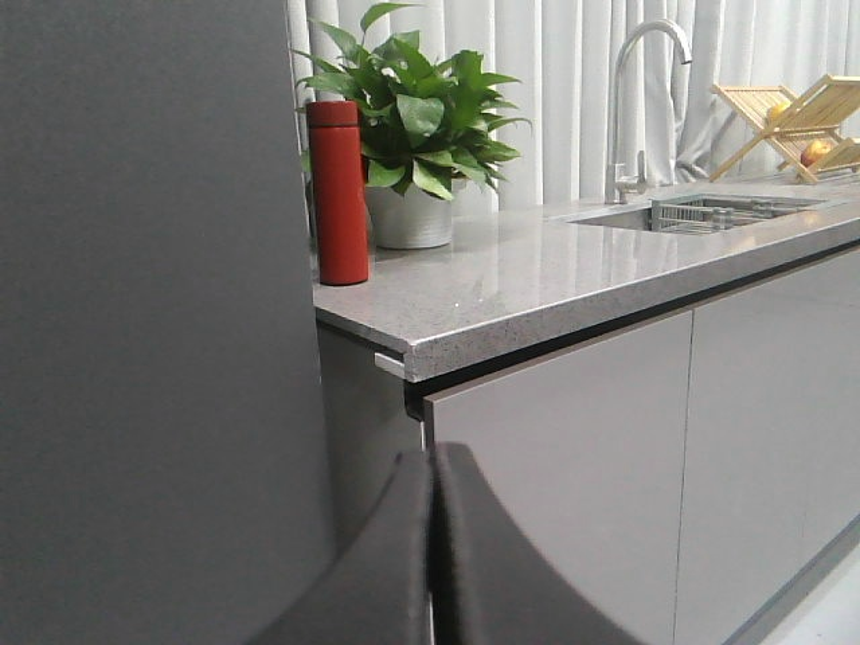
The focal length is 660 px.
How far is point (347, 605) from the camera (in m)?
0.068
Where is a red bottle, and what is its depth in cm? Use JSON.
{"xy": [336, 192], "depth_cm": 88.4}
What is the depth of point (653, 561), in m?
1.056
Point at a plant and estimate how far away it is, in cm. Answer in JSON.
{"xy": [415, 116], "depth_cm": 103.0}
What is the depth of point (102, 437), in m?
0.497
